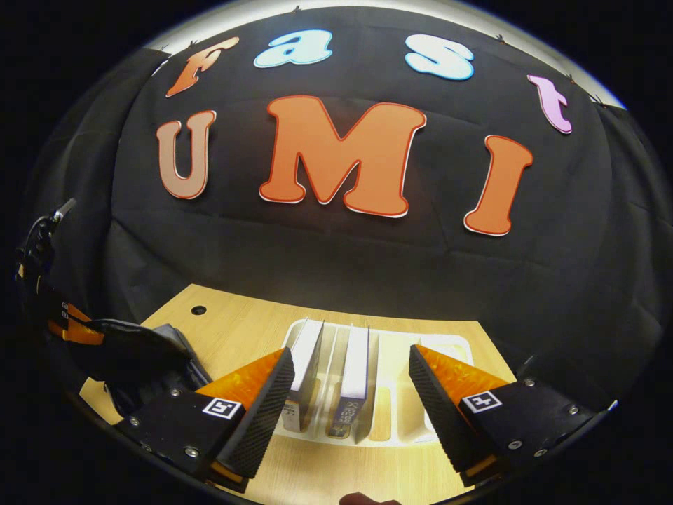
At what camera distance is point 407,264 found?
0.58 metres

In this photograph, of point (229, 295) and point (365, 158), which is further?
point (229, 295)

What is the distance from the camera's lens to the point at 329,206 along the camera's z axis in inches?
20.52

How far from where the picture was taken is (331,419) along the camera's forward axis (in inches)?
12.43

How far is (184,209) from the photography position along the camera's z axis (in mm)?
581

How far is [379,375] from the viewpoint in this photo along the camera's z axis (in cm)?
43.0

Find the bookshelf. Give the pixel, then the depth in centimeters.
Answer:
[390,393], 39.0 centimeters

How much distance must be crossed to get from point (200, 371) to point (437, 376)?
50.9cm

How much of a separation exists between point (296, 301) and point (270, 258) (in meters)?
0.19

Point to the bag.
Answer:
(134,351)

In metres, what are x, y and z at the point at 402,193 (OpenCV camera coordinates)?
(0.146, -0.152, 0.477)

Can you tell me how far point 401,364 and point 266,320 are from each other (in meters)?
0.42

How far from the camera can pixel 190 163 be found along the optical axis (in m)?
0.50

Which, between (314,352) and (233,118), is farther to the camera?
(233,118)

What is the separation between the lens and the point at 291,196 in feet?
1.70

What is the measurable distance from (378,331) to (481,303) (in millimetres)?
464

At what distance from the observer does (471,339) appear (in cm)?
57.1

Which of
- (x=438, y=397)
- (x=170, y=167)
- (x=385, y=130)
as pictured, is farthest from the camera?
(x=170, y=167)

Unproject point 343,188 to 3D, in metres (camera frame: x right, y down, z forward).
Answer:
(0.016, -0.164, 0.489)
